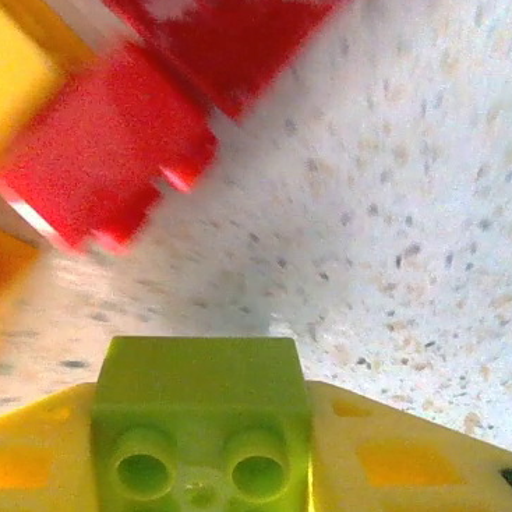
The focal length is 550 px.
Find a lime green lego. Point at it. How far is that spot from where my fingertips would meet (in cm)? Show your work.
Where the fingertips would meet: pixel (202, 413), depth: about 9.3 cm
Lime green lego: pixel (202, 420), depth: about 7.4 cm
Ahead = object depth - fingertip depth = 7.4 - 9.3 = -1.9 cm
Right of the fingertips: about 0.0 cm
Down from the fingertips: about -0.6 cm
Distance = sqrt(ahead^2 + right^2 + down^2) = sqrt((-1.9)^2 + 0.0^2 + (-0.6)^2) = 2.0 cm
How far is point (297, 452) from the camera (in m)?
0.069
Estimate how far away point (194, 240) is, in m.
0.121
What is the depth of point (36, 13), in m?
0.098
